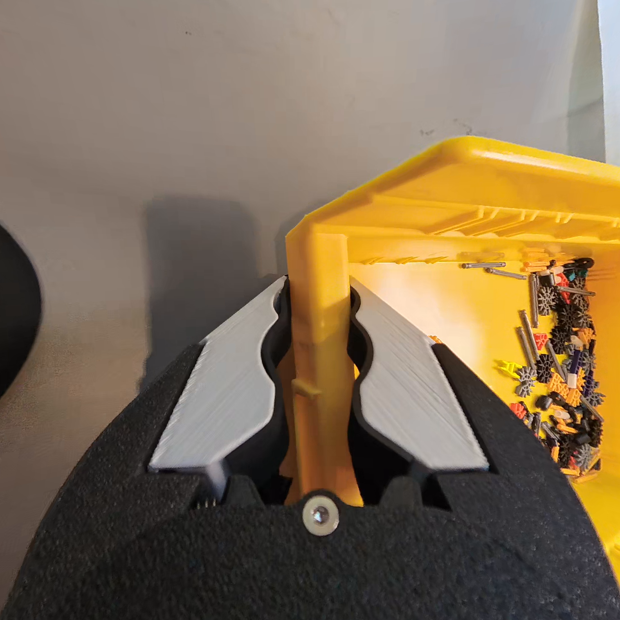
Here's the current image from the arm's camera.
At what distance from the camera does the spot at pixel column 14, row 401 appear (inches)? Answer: 4.7 inches.
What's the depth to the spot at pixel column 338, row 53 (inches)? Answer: 6.8 inches.
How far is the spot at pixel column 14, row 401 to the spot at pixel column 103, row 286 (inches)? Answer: 2.0 inches.
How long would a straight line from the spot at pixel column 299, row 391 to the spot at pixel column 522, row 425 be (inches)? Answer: 2.9 inches.
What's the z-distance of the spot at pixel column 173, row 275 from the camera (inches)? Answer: 5.5 inches.
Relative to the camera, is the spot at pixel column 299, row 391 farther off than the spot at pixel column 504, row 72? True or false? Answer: False.
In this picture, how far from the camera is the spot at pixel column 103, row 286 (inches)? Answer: 5.1 inches.
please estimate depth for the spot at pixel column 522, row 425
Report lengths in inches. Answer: 2.7 inches.
